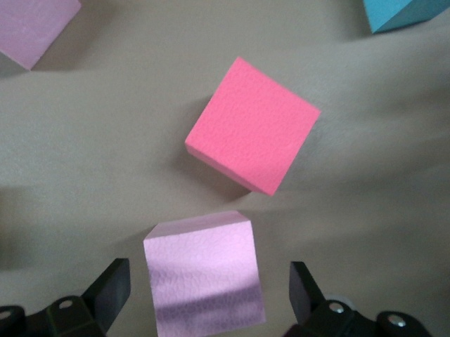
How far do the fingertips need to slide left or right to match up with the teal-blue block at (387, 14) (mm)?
138 mm to the right

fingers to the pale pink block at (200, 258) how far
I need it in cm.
2.1 cm

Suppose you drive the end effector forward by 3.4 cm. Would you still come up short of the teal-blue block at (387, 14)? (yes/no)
yes

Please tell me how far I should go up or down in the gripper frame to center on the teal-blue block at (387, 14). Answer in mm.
182 mm up

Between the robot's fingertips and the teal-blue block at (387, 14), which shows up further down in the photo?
the robot's fingertips

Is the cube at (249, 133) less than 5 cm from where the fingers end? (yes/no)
no

